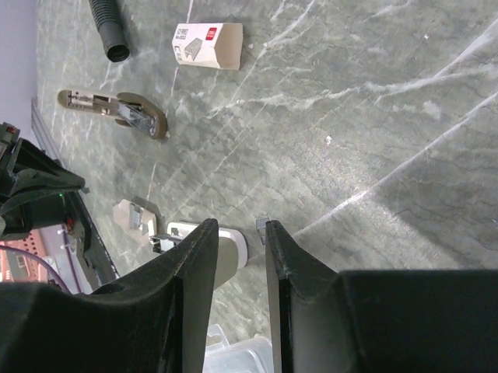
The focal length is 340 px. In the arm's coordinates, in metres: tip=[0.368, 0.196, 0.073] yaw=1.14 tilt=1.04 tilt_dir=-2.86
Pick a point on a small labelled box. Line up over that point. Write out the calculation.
Small labelled box: pixel (205, 42)
Spot straight below the gripper: (327, 206)
Offset right in the image ≈ -0.080 m
Offset up in the image ≈ 0.099 m
Image right, in the arm's axes = (cos(yaw), sin(yaw)) = (cos(1.14), sin(1.14)) = (0.418, 0.909)
Image up, in the arm's axes = (-sin(yaw), cos(yaw)) = (-0.909, 0.418)
Move = offset right × image right + offset up × image up = -0.080 × (0.418, 0.909) + 0.099 × (-0.909, 0.418) = (-0.123, -0.031) m
Goal = tip + move = (0.368, 0.196) + (-0.123, -0.031) = (0.245, 0.165) m
Length of the move = √((-0.123)² + (-0.031)²) = 0.127 m
Lined up before the move (within 0.02 m)? 0.127 ≥ 0.02, so no
